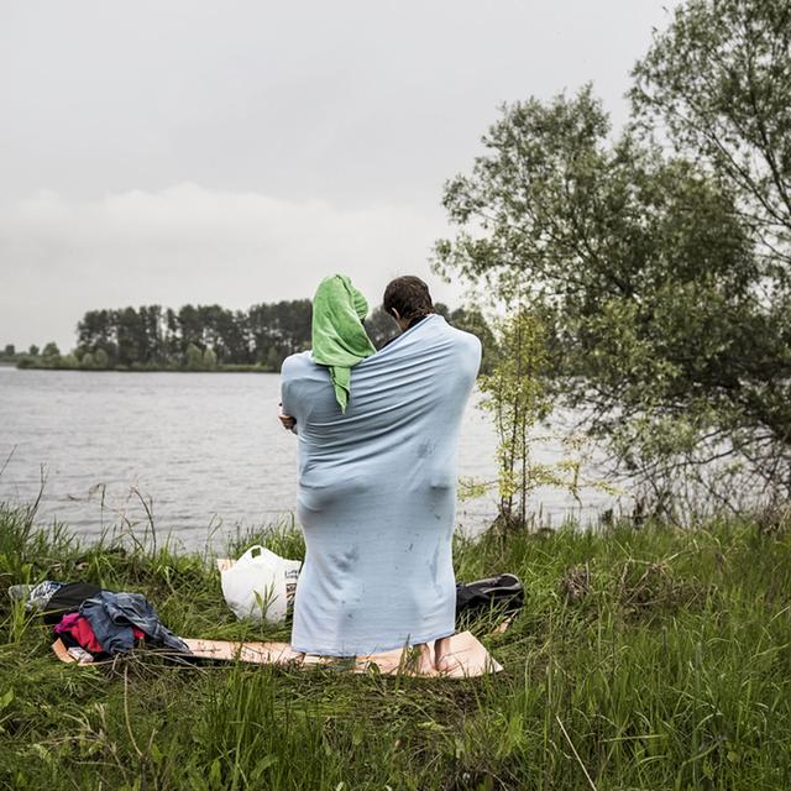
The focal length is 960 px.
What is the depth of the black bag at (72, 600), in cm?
512.1
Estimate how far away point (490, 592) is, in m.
5.543
